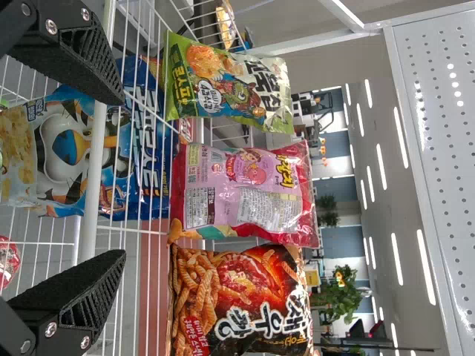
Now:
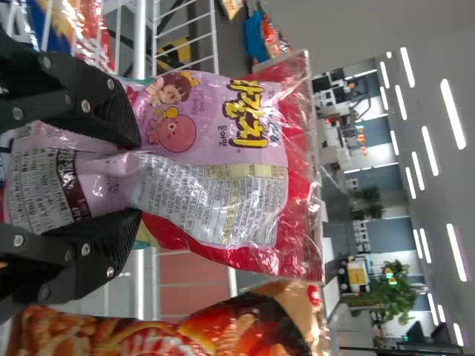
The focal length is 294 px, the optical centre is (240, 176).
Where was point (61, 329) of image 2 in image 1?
[194, 252]
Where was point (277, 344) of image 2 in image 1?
[283, 261]
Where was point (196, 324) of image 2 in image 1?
[251, 252]
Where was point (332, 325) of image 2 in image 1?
hidden
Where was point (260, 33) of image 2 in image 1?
hidden
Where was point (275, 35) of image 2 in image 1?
hidden
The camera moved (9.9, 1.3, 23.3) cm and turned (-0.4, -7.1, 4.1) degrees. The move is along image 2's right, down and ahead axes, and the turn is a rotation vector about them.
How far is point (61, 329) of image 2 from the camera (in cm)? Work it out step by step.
Same point in image 1: (194, 252)
Lens distortion: small
Without the rotation = (194, 252) rotated by (0.4, 7.1, -4.1) degrees = (236, 251)
Shift in x = 236 - 61 = 175 px
Pixels from centre = 236 - 240 = -4 px
Depth = (focal length * move right - pixels from centre * move ahead) / shift = (294 * 9.9 - (-4) * 23.3) / 175 = (2910.6 - (-93.2)) / 175 = 3003.8 / 175 = 17.2 cm
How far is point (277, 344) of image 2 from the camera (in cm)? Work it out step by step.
Same point in image 1: (283, 261)
Lens distortion: small
Without the rotation = (283, 261) rotated by (0.4, 7.1, -4.1) degrees = (327, 256)
Shift in y = 256 - 344 = -88 px
Pixels from centre = 256 - 176 = 80 px
Depth = (focal length * move down - pixels from centre * move ahead) / shift = (294 * 1.3 - 80 * 23.3) / (-88) = (382.2 - 1864) / (-88) = -1481.8 / (-88) = 16.8 cm
